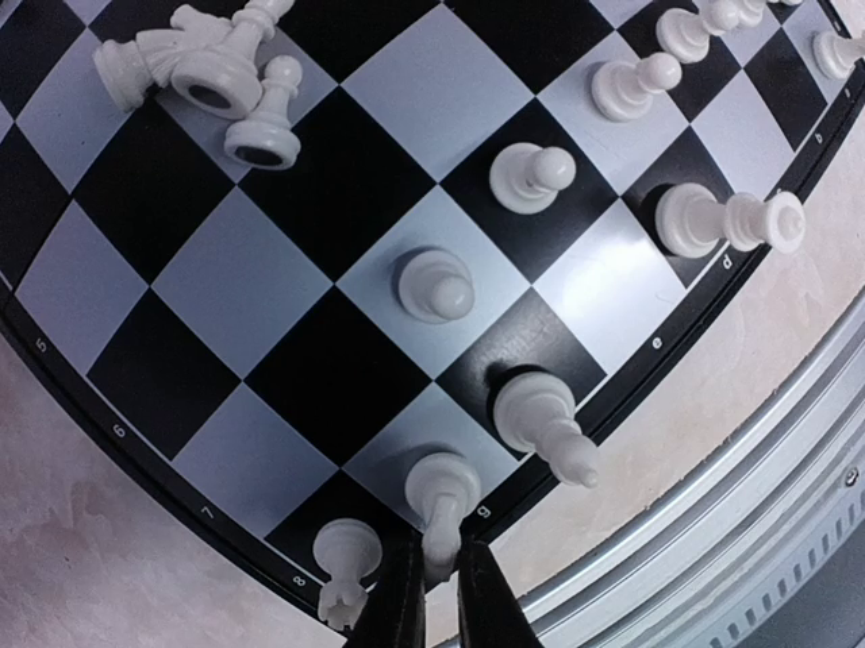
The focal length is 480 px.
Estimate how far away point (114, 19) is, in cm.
8.3
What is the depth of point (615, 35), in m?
0.10
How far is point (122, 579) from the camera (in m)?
0.13
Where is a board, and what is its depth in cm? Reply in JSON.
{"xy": [199, 303], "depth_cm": 10.0}
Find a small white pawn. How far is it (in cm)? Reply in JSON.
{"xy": [530, 174], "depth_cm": 8.6}
